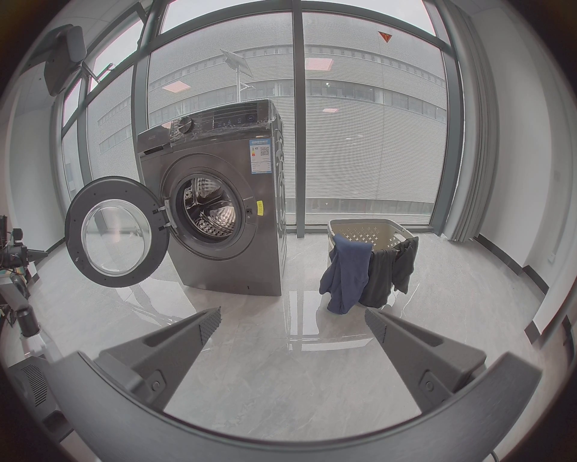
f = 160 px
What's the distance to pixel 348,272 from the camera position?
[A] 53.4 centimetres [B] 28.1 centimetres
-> A
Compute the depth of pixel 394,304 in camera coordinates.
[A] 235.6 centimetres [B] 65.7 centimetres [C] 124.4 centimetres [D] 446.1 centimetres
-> B
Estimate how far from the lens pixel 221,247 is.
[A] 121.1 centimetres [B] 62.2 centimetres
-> B
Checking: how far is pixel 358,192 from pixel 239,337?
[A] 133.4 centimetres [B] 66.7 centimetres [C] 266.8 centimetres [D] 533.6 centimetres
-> A
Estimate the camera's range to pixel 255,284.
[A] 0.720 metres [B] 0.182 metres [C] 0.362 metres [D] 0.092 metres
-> A
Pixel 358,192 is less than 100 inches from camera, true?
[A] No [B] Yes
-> B
